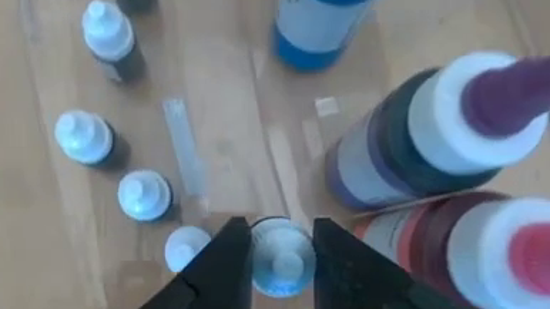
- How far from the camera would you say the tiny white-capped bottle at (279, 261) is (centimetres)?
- Roughly 9.7 cm.
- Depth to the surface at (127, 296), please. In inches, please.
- Roughly 6.9 in from the viewpoint.
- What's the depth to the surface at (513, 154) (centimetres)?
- Roughly 10.9 cm from the viewpoint.
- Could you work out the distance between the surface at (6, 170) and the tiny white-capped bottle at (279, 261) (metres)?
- Roughly 0.141 m in a straight line.
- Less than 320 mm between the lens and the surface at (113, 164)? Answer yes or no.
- yes
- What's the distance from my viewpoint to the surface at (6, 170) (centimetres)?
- That's 18.1 cm.
